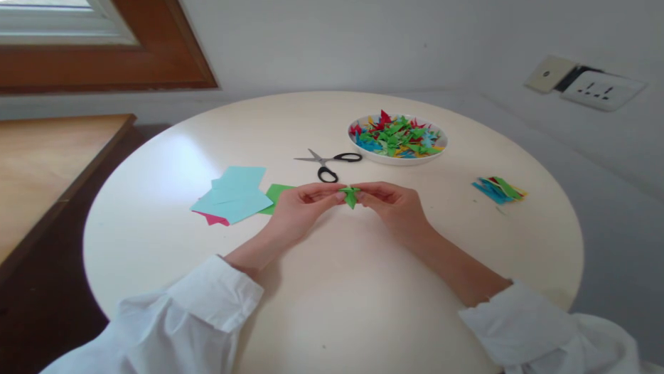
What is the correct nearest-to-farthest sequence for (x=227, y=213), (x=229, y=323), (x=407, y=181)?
(x=229, y=323) → (x=227, y=213) → (x=407, y=181)

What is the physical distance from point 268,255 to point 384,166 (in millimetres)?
282

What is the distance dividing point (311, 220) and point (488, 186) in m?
0.321

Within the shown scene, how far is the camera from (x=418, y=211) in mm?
270

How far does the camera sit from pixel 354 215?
1.108 ft

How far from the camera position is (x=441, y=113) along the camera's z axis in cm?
58.2

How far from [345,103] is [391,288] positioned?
552 millimetres

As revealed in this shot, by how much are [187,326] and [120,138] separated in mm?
597

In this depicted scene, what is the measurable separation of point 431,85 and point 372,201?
2.505ft

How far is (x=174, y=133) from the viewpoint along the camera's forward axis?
0.499m

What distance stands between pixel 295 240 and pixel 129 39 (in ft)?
2.302

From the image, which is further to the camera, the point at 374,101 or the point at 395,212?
the point at 374,101

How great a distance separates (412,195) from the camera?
0.905 feet

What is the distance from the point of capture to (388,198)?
306 millimetres

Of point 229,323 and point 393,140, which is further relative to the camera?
point 393,140

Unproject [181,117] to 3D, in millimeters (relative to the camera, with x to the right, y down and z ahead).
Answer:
(-428, -264, 646)

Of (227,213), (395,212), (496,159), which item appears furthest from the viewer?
(496,159)

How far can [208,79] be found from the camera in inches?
23.25

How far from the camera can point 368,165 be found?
42.2 centimetres

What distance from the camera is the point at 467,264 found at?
0.793 feet

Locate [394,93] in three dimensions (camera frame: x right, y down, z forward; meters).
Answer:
(0.219, -0.435, 0.764)

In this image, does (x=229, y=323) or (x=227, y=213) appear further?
(x=227, y=213)

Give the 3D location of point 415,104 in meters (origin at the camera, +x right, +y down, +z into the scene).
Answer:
(0.229, -0.302, 0.601)
